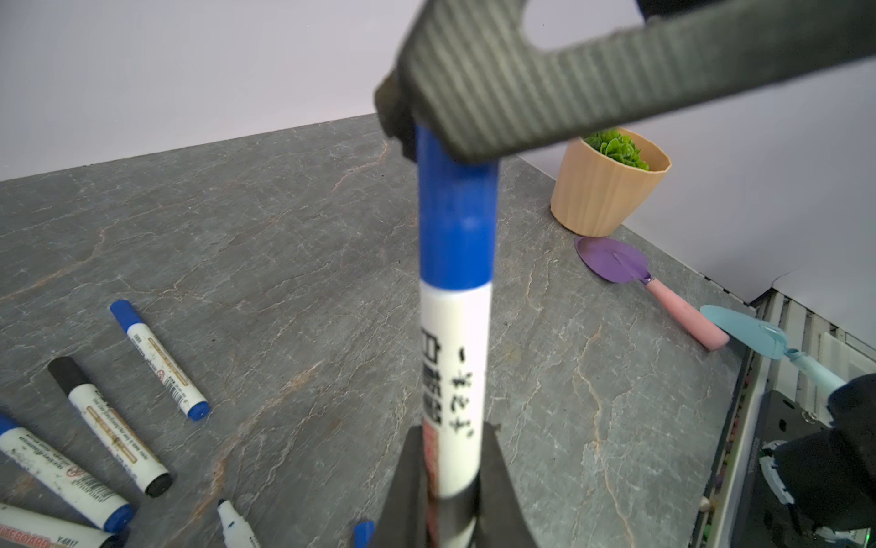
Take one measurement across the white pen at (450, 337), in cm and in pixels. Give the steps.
Physical span ≈ 1.2 cm
Opposite edges: (421, 338), (489, 337)
Span in the image = √((489 − 421)² + (338 − 337)²) = 68 px
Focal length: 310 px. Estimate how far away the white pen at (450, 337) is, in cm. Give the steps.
Distance = focal length × physical span ÷ span in the image = 310 × 1.2 ÷ 68 = 5.5 cm
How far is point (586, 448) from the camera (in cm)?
27.4
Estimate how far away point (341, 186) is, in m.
0.456
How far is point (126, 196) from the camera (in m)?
0.371
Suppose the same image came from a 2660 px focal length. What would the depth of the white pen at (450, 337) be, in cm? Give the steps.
Distance = focal length × physical span ÷ span in the image = 2660 × 1.2 ÷ 68 = 46.9 cm
